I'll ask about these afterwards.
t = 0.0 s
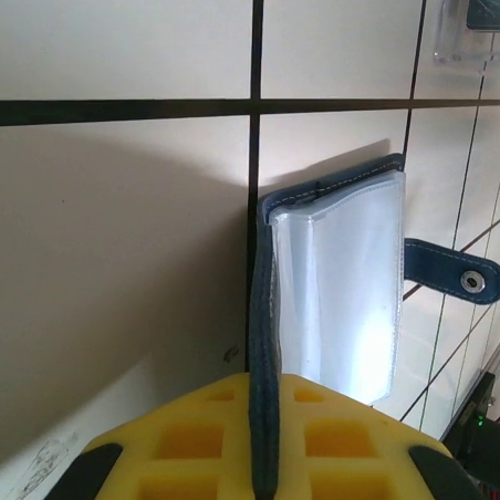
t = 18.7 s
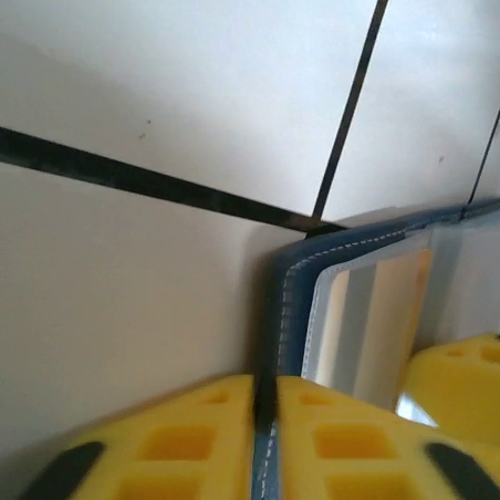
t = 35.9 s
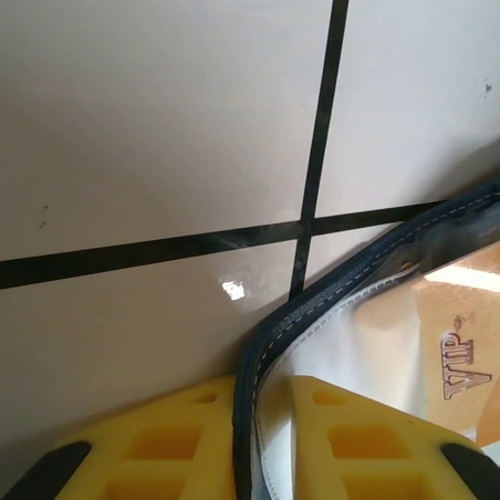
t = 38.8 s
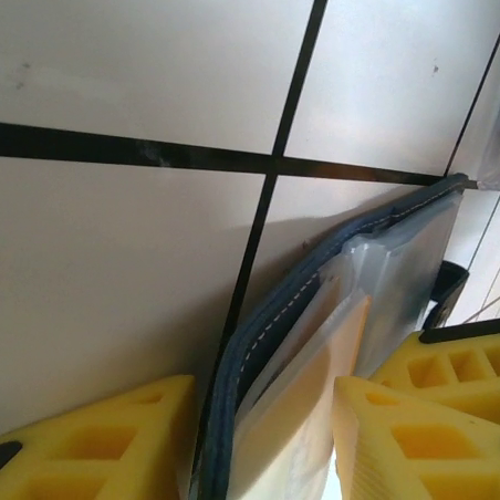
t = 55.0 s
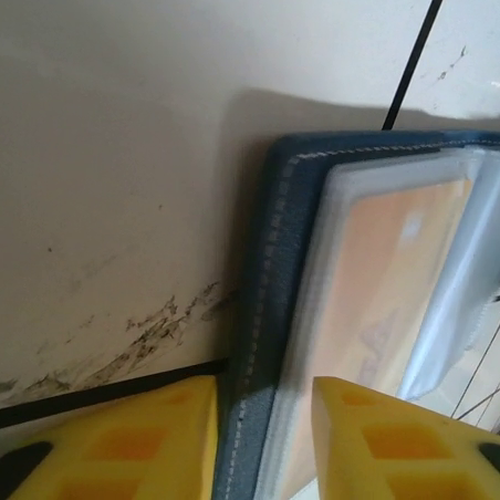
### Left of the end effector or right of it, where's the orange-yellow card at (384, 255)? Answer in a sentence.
It's right for the orange-yellow card at (384, 255).

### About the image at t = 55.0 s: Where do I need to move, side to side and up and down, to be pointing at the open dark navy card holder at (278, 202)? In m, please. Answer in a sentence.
Go 0.002 m right and 0.045 m up.

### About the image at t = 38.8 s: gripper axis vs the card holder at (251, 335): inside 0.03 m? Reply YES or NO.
YES

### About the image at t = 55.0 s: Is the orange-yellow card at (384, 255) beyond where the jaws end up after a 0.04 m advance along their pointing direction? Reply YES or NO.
NO

